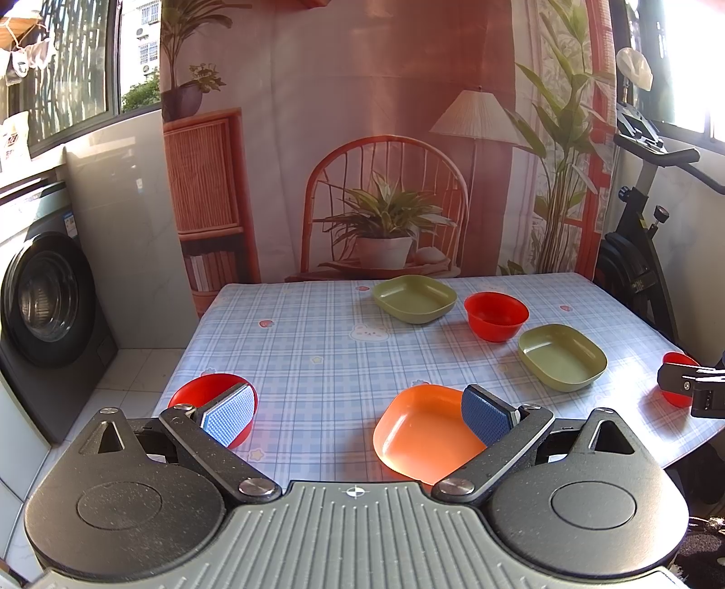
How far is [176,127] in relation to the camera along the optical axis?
0.57 meters

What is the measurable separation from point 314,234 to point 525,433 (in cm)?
71.9

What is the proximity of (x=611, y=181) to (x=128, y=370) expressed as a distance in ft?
5.91

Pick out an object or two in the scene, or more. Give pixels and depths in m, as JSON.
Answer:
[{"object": "orange plate", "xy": [423, 430], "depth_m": 0.359}]

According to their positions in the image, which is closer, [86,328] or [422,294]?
[422,294]

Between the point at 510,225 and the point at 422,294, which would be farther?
the point at 510,225

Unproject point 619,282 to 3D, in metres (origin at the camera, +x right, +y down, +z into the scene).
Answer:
(0.846, -0.080, 0.858)

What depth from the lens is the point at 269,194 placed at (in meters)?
0.69

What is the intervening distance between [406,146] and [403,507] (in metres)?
0.73

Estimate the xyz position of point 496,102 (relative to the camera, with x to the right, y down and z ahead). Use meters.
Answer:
(0.313, -0.460, 0.619)

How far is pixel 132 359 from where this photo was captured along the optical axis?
116.8cm

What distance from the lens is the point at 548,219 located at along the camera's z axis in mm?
786

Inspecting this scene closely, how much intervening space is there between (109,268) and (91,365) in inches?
15.02

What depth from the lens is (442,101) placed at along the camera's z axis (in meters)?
0.61

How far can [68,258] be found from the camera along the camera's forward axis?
84.0 centimetres

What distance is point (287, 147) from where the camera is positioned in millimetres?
641

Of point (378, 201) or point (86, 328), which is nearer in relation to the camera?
point (378, 201)

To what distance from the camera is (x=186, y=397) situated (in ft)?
1.17
